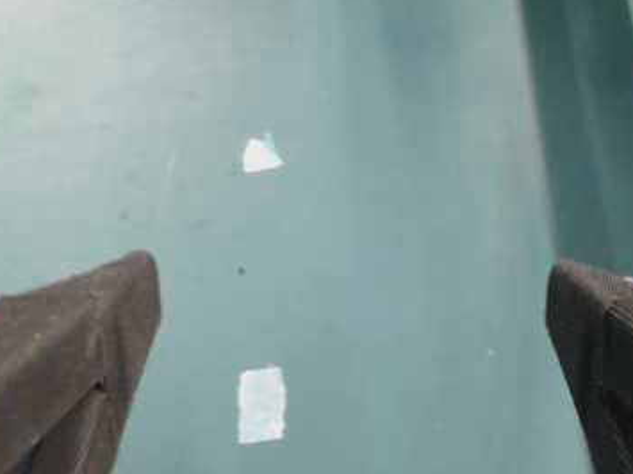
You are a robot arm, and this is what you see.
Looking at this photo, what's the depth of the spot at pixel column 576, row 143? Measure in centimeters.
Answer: The camera is 30.0 centimeters from the spot at pixel column 576, row 143.
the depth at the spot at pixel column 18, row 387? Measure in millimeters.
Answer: 125 millimeters from the camera.
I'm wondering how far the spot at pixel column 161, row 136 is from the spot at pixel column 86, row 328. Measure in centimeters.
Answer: Straight line: 15.7 centimeters.
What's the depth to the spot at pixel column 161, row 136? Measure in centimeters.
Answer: It's roughly 30.0 centimeters from the lens.
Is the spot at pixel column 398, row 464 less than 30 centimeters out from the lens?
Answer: yes
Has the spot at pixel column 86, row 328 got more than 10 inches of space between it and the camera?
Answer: no
